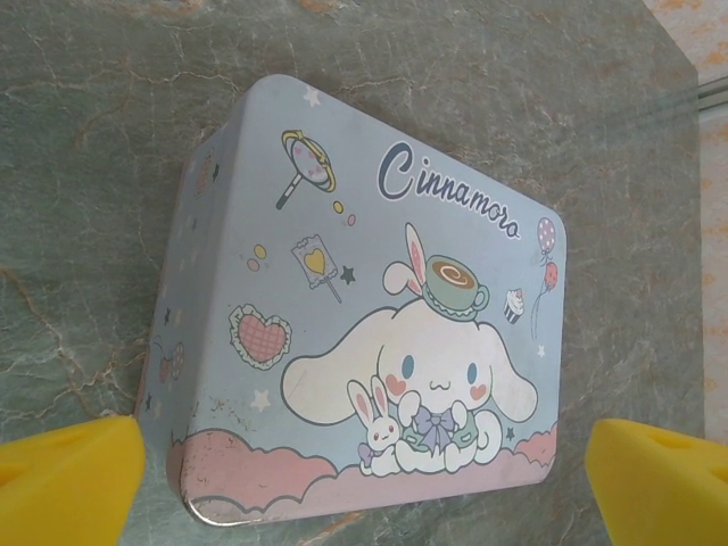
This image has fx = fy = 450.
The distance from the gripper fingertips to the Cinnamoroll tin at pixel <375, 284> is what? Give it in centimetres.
6.4
